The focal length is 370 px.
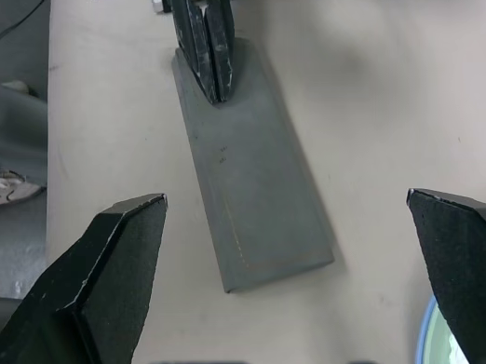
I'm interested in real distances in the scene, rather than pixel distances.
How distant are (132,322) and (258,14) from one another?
260 mm

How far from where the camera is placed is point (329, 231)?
214 millimetres

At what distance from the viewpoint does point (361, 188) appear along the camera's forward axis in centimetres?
22.6

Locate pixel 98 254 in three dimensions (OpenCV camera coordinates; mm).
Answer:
(-26, 13, 67)

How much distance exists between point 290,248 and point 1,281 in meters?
0.883

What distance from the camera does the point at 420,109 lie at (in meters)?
0.252

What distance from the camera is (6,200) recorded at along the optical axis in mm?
870

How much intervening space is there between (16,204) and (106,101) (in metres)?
0.815

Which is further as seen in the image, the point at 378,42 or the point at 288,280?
the point at 378,42

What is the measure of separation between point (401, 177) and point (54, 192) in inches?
8.40

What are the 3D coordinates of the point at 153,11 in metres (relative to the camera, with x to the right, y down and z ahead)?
(-0.071, -0.134, 0.282)

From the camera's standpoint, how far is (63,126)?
239 millimetres

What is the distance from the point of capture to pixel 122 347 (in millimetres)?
72

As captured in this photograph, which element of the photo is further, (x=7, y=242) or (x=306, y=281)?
(x=7, y=242)

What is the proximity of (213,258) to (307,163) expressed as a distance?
0.267 ft

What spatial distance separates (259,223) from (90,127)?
0.422 feet

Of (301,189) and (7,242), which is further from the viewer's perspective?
(7,242)

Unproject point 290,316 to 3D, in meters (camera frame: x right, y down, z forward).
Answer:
(0.025, 0.070, 0.195)

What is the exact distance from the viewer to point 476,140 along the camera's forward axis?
0.244 metres

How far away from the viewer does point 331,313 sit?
196mm

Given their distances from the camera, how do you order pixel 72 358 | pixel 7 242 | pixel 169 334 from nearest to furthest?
pixel 72 358 < pixel 169 334 < pixel 7 242

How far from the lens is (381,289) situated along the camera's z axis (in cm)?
20.3

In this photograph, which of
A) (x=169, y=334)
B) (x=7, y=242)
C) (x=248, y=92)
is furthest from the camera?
(x=7, y=242)
